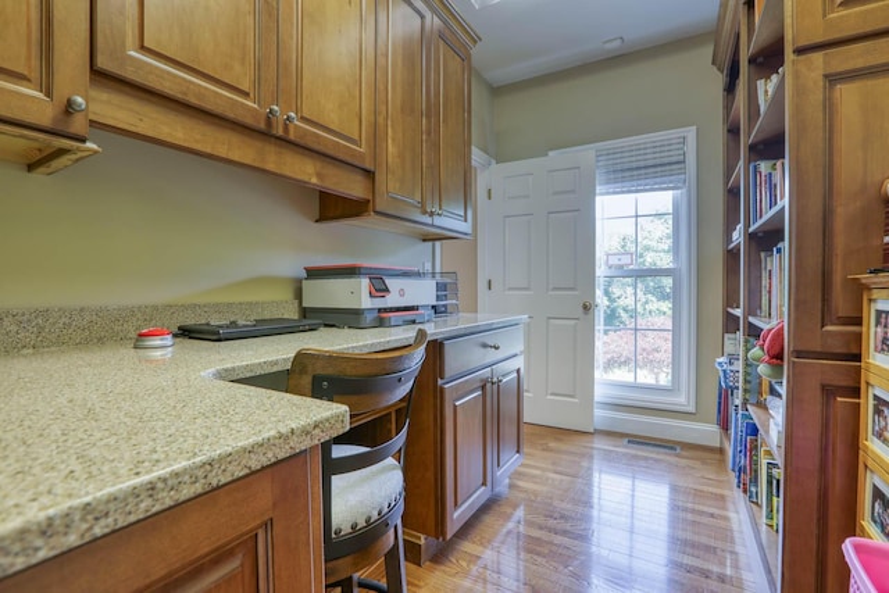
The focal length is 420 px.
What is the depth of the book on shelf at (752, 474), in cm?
168.2
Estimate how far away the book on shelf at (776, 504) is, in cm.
138.8
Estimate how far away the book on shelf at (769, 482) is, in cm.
144.1
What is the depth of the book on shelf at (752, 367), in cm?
173.4
